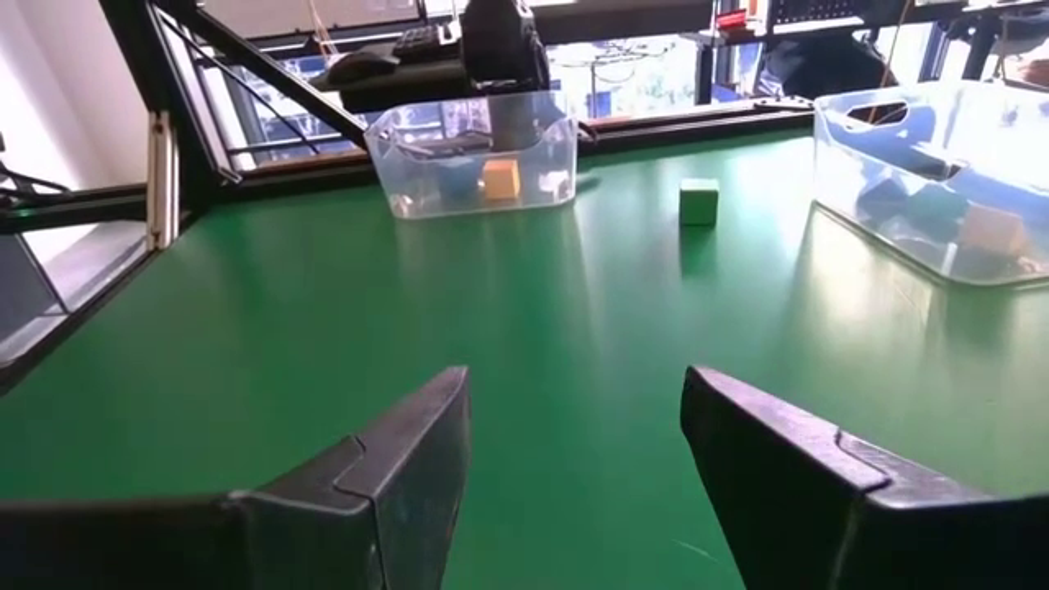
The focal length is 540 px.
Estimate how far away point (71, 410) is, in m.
0.31
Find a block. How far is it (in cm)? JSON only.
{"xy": [697, 210], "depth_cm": 45.2}
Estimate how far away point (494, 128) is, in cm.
53.7
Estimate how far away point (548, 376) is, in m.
0.30
